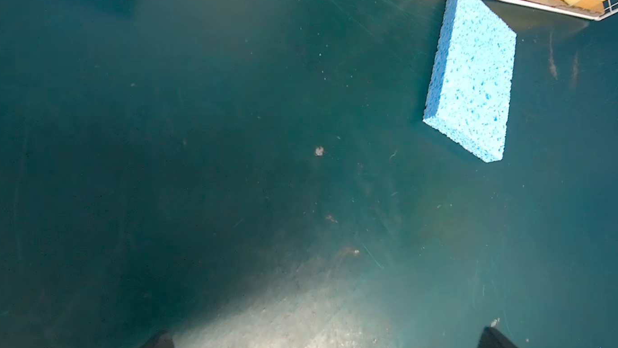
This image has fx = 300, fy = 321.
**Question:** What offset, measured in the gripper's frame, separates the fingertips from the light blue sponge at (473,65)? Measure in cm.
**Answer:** right 12.0, up 4.7, forward 18.4

